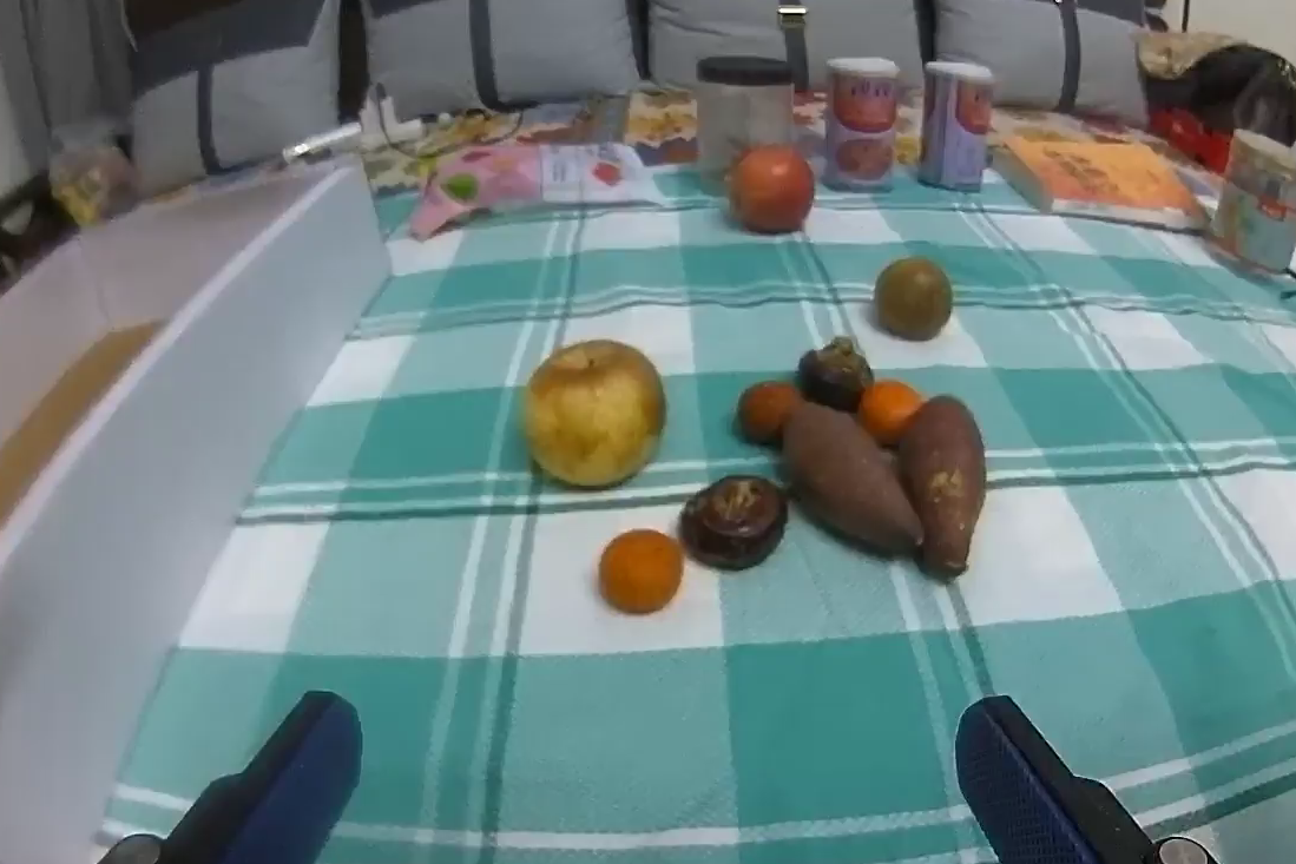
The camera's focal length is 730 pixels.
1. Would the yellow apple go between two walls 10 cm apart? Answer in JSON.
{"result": true}
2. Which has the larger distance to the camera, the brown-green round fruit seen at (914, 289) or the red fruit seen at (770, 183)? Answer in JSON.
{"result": "red fruit"}
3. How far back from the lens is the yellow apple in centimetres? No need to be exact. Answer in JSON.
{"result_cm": 30}
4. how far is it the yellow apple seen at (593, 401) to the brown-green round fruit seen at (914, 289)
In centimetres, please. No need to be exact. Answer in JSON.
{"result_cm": 21}
